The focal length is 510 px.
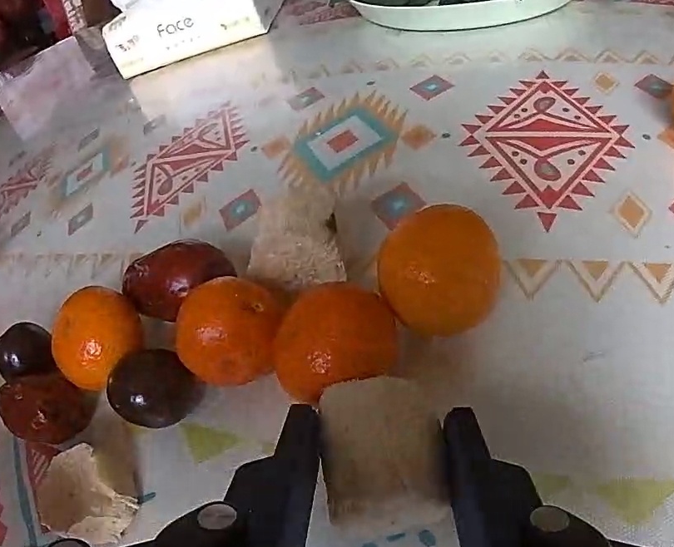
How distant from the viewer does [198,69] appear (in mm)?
363

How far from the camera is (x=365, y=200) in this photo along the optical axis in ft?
0.655

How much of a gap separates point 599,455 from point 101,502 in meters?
0.138

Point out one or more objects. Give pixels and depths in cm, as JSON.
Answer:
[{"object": "beige block", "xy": [381, 449], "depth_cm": 10.3}]

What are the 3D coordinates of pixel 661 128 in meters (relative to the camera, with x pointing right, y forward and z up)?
(0.137, 0.180, 0.064)

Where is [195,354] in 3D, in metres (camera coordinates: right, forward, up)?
(-0.041, 0.141, -0.023)

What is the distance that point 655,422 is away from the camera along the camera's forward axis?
11.0 centimetres

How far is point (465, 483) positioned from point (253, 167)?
188 mm

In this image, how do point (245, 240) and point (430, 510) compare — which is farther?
point (245, 240)

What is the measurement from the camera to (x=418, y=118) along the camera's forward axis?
0.229 meters

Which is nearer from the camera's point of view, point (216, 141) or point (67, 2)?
point (216, 141)

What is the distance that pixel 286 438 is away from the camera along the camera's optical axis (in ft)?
0.337

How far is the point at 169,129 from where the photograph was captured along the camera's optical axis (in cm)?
30.4

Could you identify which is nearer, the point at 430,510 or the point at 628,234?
the point at 430,510

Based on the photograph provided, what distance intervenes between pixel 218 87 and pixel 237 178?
0.121m

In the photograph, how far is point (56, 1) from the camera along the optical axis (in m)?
2.246

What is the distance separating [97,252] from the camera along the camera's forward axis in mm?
237

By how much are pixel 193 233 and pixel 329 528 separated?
14.4cm
